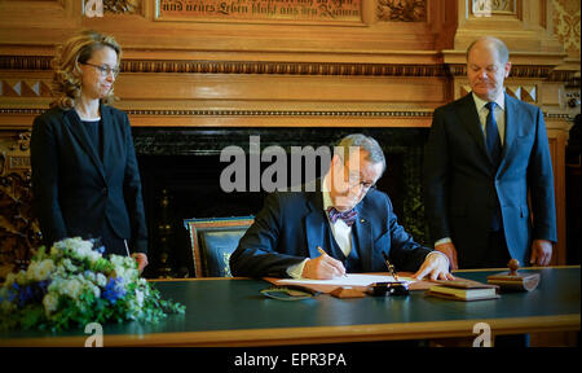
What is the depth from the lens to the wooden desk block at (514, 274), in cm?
201.0
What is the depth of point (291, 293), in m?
1.910
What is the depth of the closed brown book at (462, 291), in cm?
186.0
